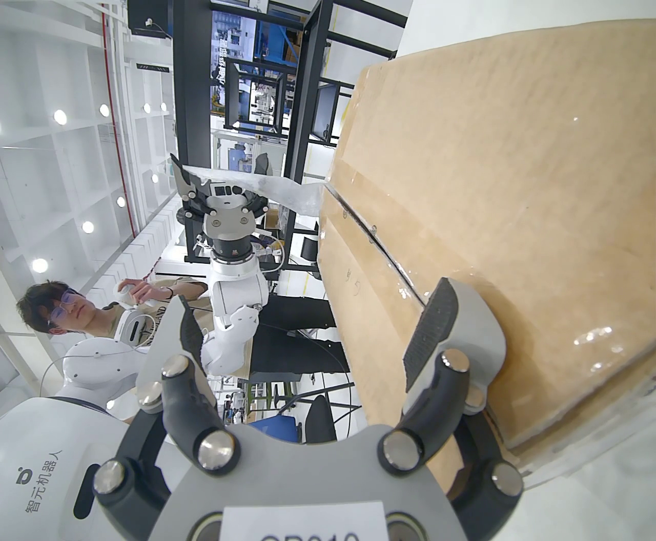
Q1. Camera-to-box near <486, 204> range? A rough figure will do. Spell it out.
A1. Ten centimetres.

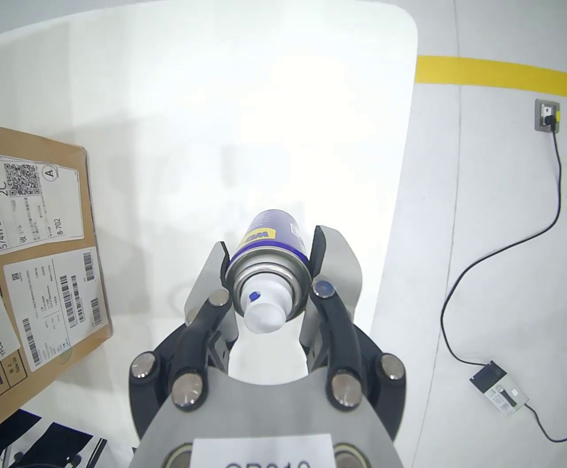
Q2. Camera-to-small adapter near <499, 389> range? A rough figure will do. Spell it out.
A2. Eighty-one centimetres.

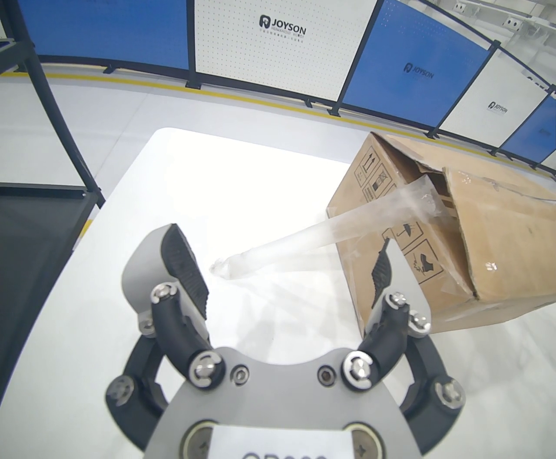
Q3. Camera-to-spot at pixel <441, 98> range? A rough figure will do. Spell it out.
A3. Two hundred nineteen centimetres.

